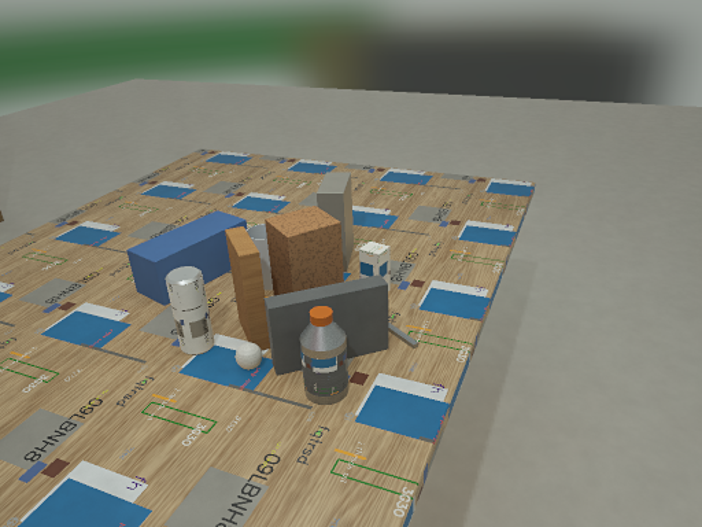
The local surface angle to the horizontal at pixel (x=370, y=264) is 90 deg.
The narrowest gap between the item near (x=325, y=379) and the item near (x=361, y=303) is 0.024 m.
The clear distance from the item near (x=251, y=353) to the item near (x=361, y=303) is 0.013 m.
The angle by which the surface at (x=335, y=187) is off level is 2 deg.
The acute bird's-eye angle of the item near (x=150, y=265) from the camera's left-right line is 52 deg.
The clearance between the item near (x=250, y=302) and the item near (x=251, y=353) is 0.012 m.
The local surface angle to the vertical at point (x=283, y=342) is 0 deg.
